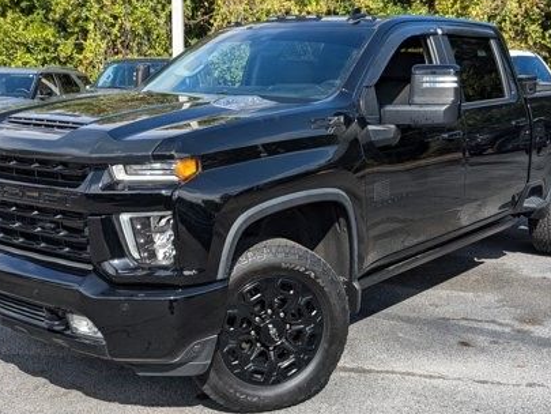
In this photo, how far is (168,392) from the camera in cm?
423

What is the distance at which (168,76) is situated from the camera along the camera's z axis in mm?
5240

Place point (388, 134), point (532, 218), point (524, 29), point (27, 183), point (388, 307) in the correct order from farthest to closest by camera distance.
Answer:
point (524, 29) > point (532, 218) > point (388, 307) > point (388, 134) > point (27, 183)

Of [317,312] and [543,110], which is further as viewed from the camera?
[543,110]

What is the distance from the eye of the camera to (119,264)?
11.3 ft

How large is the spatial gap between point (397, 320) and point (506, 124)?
1.57m

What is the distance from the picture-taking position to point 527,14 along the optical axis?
20210 mm

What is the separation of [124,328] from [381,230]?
1.65 m

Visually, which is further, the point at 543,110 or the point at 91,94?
the point at 543,110

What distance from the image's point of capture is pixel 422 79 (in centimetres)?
427

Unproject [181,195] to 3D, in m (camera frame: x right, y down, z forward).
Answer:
(-0.39, -0.05, 3.40)

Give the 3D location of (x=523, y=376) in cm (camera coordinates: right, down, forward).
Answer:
(133, 91, 445)

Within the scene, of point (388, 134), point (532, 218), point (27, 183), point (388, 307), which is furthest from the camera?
point (532, 218)

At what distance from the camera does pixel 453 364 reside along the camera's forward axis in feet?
15.2

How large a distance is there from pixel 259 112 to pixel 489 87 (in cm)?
241

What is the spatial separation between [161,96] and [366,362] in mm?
1897

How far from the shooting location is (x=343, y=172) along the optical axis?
13.5ft

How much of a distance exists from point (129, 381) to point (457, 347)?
191 cm

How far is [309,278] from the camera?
390cm

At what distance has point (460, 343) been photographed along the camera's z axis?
16.3 feet

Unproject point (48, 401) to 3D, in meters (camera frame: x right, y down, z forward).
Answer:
(-1.13, 0.96, 4.12)

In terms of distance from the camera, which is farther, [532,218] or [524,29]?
[524,29]

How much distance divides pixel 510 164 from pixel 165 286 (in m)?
3.22
